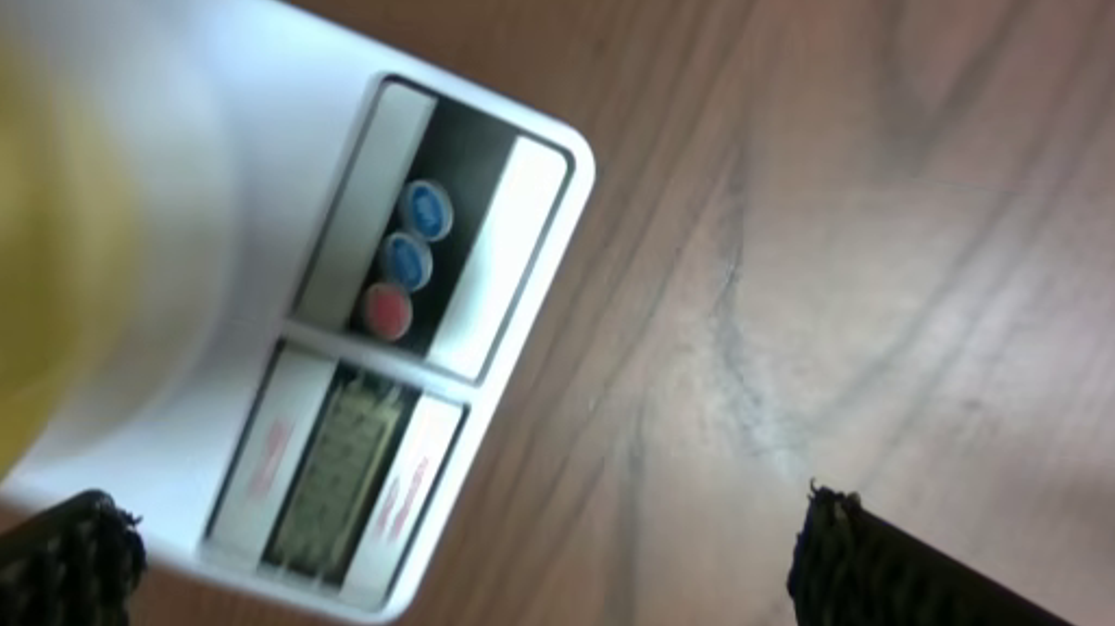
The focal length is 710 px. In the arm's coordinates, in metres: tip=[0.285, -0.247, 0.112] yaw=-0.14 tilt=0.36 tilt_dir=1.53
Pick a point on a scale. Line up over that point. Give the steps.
Scale: pixel (366, 192)
Spot straight below the gripper: (480, 379)
Gap right in the image ≈ -0.029 m
Gap up in the image ≈ 0.050 m
Image right, in the arm's axes = (cos(yaw), sin(yaw)) = (cos(-0.14), sin(-0.14)) = (0.990, -0.140)
Image up, in the arm's axes = (-sin(yaw), cos(yaw)) = (0.140, 0.990)
Move = gap right × image right + gap up × image up = -0.029 × (0.990, -0.140) + 0.050 × (0.140, 0.990) = (-0.022, 0.054) m
Target = tip + move = (0.285, -0.247) + (-0.022, 0.054) = (0.263, -0.193) m
Length of the move = √((-0.022)² + 0.054²) = 0.058 m
Lined up before moving (within 0.02 m)? 0.058 ≥ 0.02, so no
